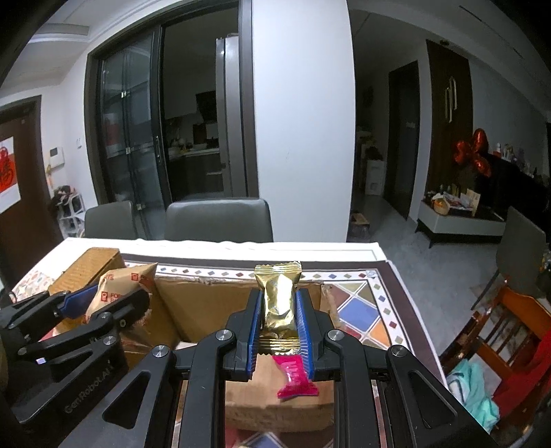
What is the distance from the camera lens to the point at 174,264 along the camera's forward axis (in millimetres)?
530

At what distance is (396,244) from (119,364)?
2258 millimetres

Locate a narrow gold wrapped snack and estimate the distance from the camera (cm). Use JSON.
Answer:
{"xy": [278, 296], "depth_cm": 11.6}

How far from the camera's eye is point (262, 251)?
575 millimetres

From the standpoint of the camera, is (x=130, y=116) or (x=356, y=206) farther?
(x=356, y=206)

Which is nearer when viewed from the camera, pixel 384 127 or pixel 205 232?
pixel 205 232

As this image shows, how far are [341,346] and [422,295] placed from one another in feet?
5.50

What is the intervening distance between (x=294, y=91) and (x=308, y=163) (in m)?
0.45

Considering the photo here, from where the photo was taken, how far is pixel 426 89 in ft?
4.74

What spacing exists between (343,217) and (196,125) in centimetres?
319.5

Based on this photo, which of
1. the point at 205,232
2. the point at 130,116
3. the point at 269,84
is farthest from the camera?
the point at 130,116

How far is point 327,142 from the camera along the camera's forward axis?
1142 mm

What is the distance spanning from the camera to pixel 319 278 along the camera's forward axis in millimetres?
468

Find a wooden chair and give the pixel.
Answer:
(510, 331)

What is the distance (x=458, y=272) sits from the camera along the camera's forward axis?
4.731ft

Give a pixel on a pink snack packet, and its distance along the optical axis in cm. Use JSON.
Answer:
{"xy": [294, 377], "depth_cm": 23.1}

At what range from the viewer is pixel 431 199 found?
174.5cm

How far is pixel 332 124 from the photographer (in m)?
1.09

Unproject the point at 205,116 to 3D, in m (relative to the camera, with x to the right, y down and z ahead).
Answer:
(-1.242, -2.043, 3.027)

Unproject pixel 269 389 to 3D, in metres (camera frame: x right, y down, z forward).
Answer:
(-0.013, 0.212, 0.243)

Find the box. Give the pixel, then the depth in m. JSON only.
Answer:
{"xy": [193, 310], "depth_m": 0.268}
